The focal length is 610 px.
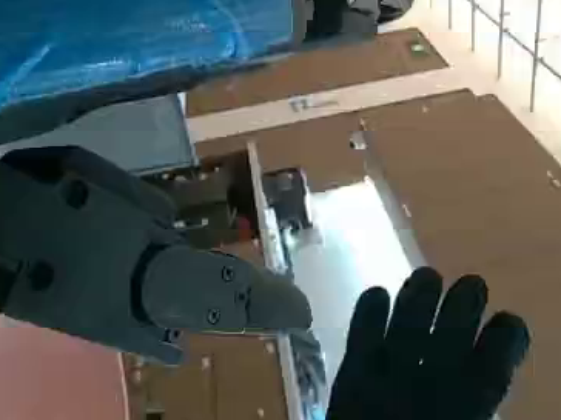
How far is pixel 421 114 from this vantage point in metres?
3.775

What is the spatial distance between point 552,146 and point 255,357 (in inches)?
88.58

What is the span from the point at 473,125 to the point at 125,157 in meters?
2.892

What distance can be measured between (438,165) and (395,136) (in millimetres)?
382

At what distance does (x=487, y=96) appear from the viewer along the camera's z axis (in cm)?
384.7

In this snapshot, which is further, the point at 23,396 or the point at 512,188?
the point at 512,188

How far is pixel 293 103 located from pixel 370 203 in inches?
43.83

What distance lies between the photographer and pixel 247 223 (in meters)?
3.194

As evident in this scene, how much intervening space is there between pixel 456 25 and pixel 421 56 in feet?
2.122

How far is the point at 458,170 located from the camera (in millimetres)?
3311

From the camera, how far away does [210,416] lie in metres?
2.447

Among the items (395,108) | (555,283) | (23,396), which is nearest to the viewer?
(23,396)

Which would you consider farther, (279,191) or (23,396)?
(279,191)

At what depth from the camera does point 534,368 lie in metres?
2.331

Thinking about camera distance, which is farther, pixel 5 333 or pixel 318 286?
pixel 318 286

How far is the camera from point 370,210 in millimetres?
3399

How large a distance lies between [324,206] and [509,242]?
1056mm

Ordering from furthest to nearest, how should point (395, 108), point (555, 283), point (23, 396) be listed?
point (395, 108) → point (555, 283) → point (23, 396)

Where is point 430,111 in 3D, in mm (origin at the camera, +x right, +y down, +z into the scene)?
(960, -630, 3791)

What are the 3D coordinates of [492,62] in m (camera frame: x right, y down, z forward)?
(1.600, -1.117, 4.437)

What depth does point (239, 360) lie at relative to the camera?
2619mm

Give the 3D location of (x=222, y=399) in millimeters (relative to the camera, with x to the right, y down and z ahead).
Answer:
(-231, 765, 2493)

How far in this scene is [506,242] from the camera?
285.8 centimetres
